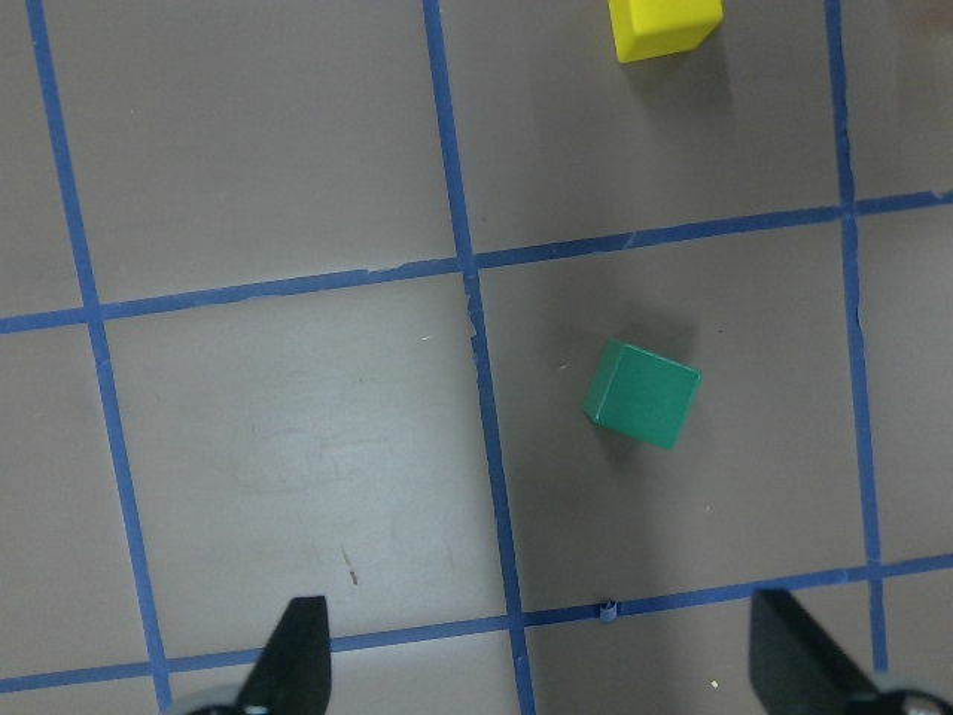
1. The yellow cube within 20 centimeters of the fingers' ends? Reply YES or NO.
NO
